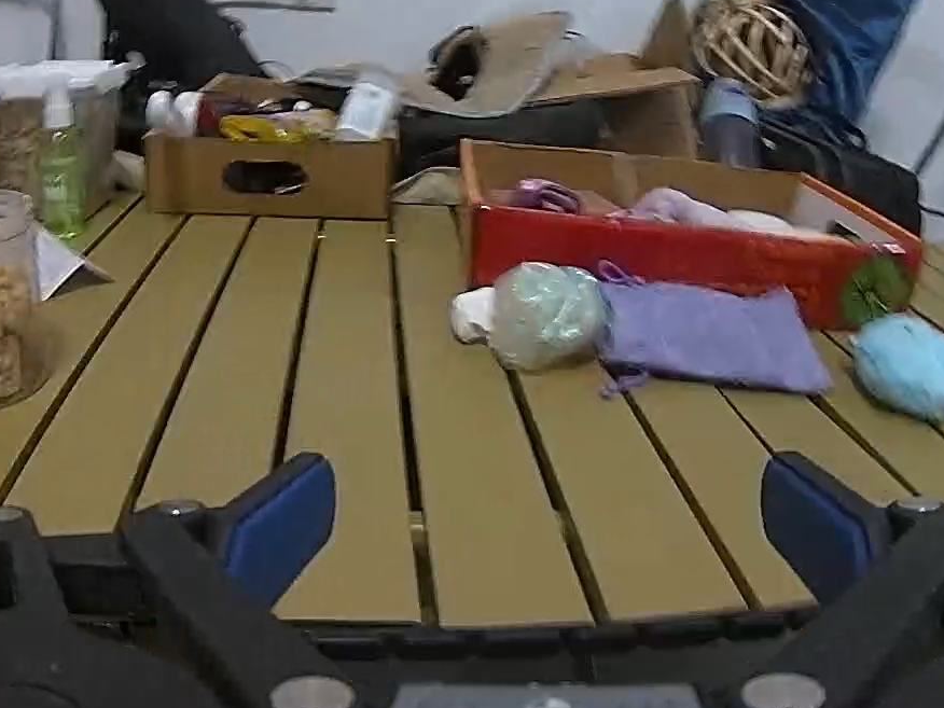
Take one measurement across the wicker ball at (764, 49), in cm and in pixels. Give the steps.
Real span ≈ 19.9 cm
Endpoints: (698, 13), (808, 73)
Apparent span = √((808 - 698)² + (73 - 13)²) = 125 px
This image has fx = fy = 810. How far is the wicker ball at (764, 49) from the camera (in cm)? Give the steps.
Distance = focal length × real span / apparent span = 810 × 19.9 / 125 = 129.0 cm
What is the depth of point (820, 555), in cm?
11.1
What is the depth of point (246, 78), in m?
0.90
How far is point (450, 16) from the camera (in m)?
1.24
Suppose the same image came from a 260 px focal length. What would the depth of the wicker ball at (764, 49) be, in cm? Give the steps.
Distance = focal length × real span / apparent span = 260 × 19.9 / 125 = 41.4 cm
